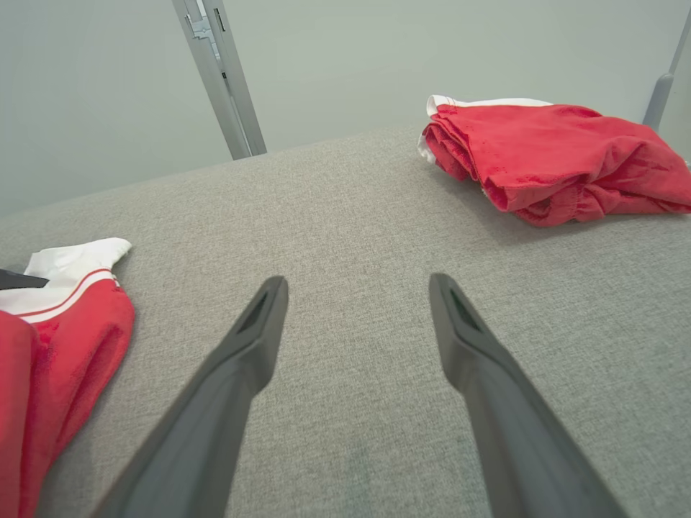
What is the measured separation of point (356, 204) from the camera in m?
0.293

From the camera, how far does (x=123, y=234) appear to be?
31.0 cm

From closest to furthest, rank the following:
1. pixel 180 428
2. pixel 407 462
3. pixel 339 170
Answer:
pixel 180 428
pixel 407 462
pixel 339 170

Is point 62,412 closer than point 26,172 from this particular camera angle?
Yes

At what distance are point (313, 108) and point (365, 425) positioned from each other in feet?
2.179

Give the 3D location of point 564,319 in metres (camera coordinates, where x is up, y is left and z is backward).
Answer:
(-0.032, -0.117, -0.189)

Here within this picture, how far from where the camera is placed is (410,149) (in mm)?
369

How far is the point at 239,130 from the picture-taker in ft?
2.314

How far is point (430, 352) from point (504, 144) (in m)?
0.156

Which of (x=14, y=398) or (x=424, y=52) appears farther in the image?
(x=424, y=52)

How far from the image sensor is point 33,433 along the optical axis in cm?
15.9

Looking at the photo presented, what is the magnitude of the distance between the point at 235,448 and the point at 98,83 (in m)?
0.758

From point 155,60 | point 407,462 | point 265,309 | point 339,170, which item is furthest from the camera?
point 155,60

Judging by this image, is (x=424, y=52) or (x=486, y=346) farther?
(x=424, y=52)

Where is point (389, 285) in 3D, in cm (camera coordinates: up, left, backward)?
(-1.7, -2.7, -22.2)

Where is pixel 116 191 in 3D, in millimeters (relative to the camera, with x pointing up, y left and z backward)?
(79, 266, -409)

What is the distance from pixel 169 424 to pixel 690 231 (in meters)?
0.303

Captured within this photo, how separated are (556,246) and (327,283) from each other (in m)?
0.149

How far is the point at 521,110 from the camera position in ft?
0.970

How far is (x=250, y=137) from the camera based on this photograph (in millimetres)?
720

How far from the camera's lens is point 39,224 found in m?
0.366

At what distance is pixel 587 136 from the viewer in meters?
0.259

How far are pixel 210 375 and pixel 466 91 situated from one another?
0.807 metres
